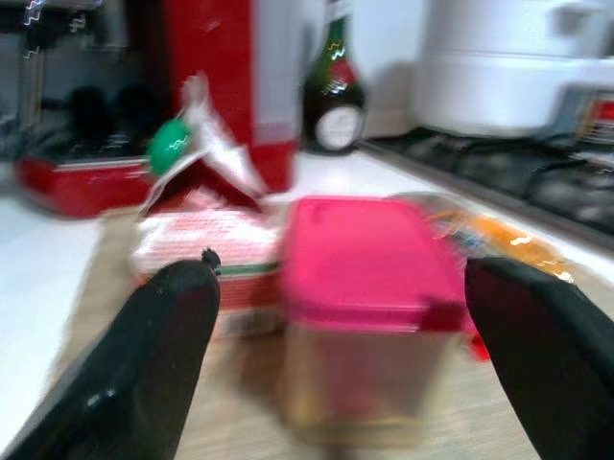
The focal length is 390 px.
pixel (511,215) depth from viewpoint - 14.5 in
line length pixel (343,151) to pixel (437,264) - 16.5 in
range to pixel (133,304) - 2.8 in
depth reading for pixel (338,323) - 4.6 in
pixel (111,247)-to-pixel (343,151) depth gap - 10.8 in
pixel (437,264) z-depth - 5.4 in
